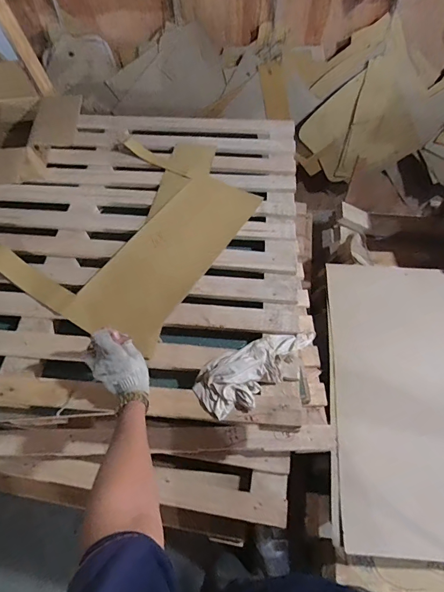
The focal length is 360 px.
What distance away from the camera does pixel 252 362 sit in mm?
689

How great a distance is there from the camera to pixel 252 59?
4.554ft

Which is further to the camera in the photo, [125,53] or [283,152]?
[125,53]

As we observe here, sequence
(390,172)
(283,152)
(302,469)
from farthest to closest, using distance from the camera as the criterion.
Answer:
(390,172) → (283,152) → (302,469)

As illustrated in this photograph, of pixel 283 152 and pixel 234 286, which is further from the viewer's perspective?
pixel 283 152

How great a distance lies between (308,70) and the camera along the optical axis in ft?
4.646

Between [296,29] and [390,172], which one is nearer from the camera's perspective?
[296,29]

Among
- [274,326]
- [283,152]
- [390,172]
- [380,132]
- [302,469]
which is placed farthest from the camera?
[390,172]

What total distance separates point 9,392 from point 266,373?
0.492 metres

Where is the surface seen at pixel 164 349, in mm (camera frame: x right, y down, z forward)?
(-117, 108, 728)

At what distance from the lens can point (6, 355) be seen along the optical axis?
28.97 inches

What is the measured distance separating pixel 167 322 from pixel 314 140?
1.246 m

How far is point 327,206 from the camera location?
1.858 m

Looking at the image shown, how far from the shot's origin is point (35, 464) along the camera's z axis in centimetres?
78.2

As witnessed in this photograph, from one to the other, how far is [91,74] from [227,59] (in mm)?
547

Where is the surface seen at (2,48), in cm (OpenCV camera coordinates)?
(-80.7, -91.0, 132.3)

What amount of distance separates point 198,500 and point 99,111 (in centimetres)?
153.6

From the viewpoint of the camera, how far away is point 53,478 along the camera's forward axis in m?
0.791

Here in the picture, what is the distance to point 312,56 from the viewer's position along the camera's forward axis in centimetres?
138.1

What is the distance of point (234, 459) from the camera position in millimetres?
782

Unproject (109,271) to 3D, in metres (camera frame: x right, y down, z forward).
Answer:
(-0.258, -0.057, 0.824)

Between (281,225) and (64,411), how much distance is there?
635 mm

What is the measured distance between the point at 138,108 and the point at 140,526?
1.572m
